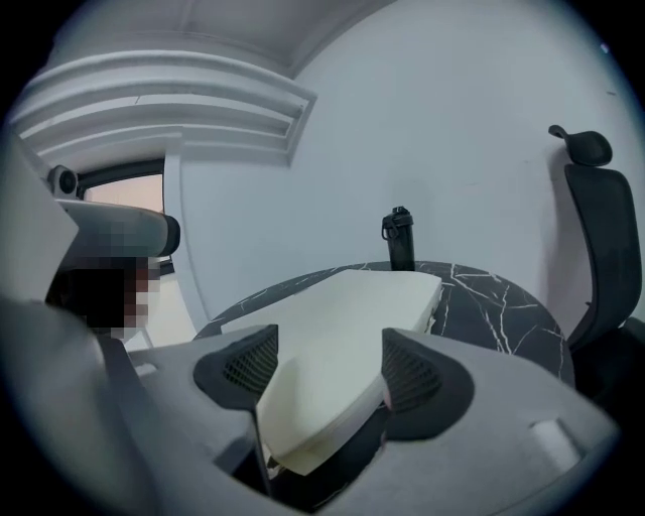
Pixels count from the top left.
Prompt: How far do you reckon the black bottle at column 400, row 241 is from point column 245, row 229?
Response: 1.108 m

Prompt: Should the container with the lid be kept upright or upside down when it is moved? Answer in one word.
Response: Upright

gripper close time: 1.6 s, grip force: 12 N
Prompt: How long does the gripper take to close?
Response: The gripper takes 1.6 s to close.

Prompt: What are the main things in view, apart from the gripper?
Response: Black bottle, white board-like object, marbled table, office chair

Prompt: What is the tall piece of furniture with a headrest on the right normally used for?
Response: Sitting on

